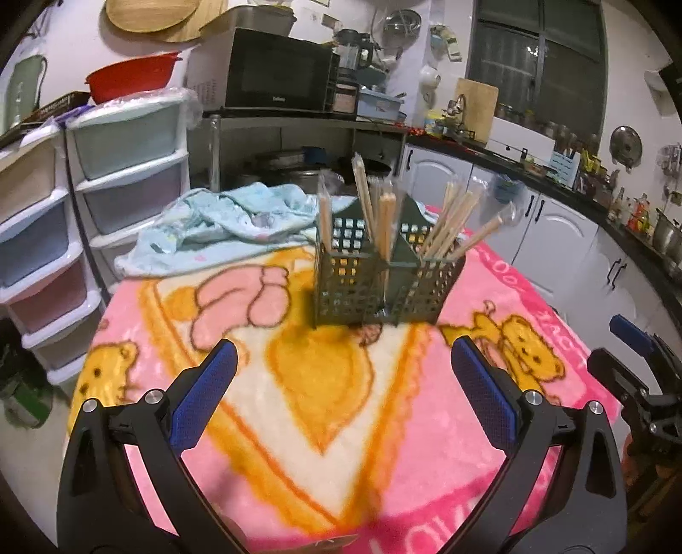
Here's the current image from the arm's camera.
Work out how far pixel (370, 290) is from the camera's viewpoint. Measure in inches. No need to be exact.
It's about 12 inches away.
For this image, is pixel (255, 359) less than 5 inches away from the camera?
no
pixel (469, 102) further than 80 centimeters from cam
yes
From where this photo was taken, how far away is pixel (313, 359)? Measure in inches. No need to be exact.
11 inches.
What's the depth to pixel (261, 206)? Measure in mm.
510 millimeters or so.
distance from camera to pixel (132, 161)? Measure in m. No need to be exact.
0.46 meters, roughly.
